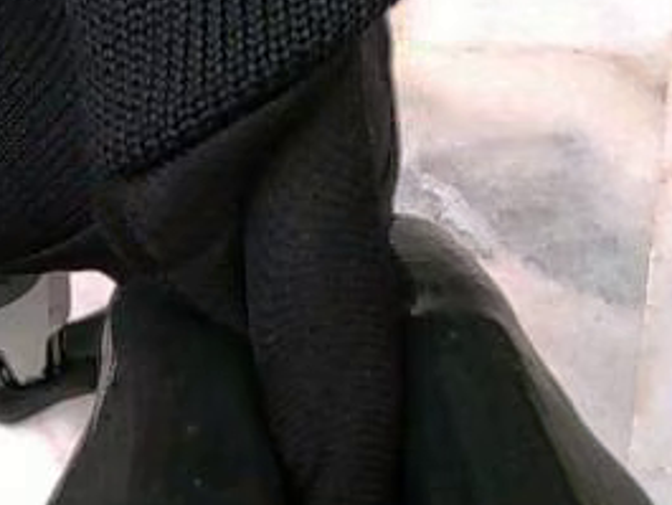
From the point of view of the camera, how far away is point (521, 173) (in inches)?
33.88

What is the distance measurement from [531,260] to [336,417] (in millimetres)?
784

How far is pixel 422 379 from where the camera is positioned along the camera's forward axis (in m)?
0.07

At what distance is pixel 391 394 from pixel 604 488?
0.045 ft

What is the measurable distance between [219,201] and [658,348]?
2.538 ft

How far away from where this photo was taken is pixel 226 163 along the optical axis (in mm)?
62

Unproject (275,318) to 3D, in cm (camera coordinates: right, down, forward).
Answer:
(-0.4, 0.4, 6.4)

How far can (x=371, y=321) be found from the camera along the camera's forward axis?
0.06 meters

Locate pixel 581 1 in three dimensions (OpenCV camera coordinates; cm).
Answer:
(20.8, -21.2, 91.8)

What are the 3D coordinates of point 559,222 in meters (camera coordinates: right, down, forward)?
(0.177, -0.022, 0.840)

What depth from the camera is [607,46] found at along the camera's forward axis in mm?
900

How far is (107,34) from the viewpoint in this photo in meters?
0.06

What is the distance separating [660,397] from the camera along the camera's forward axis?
778 mm

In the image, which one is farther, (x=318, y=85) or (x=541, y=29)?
(x=541, y=29)

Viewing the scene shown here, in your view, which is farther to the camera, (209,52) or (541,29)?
(541,29)

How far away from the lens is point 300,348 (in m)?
0.06

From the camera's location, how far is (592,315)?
808mm
